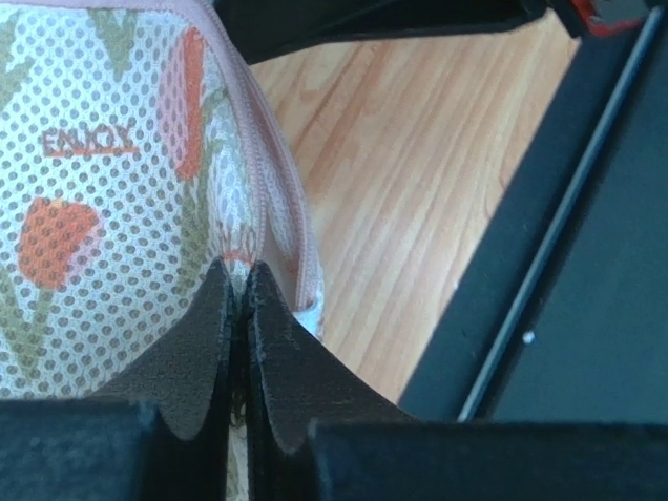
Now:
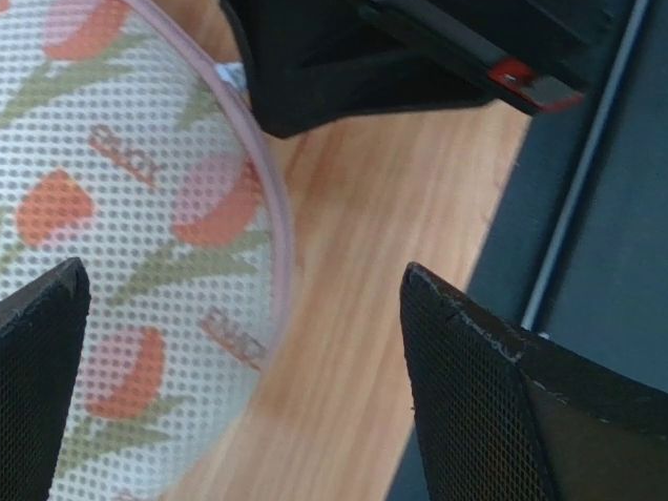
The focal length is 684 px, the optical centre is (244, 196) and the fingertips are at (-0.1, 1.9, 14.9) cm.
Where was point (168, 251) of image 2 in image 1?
[189, 199]
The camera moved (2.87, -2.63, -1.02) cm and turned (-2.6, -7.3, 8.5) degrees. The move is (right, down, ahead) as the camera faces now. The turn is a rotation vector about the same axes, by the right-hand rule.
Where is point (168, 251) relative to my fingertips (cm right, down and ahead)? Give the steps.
In image 1: (189, 199)
Lens distortion: small
With the camera's turn undone = (189, 199) rotated by (2.6, 7.3, -8.5) degrees = (275, 170)
Shift in x = 275 - 168 = 107 px
Pixels from centre = 275 - 244 = 31 px
Depth = (focal length · move right - pixels from centre · move ahead) / shift = (684 · 2.87 - 31 · (-1.02)) / 107 = (1963.08 - (-31.62)) / 107 = 1994.7 / 107 = 18.6 cm
Right of the camera = (x - centre x) · depth / focal length = (168 - 244) · 18.6 / 684 = -2.1 cm
Down from the camera = (y - centre y) · depth / focal length = (251 - 196) · 18.6 / 684 = 1.5 cm
From the fingertips = (right, down, depth) - fingertips = (-2.1, 1.5, 18.6) - (-0.1, 1.9, 14.9) = (-2.0, -0.4, 3.7) cm
Between the fingers? no
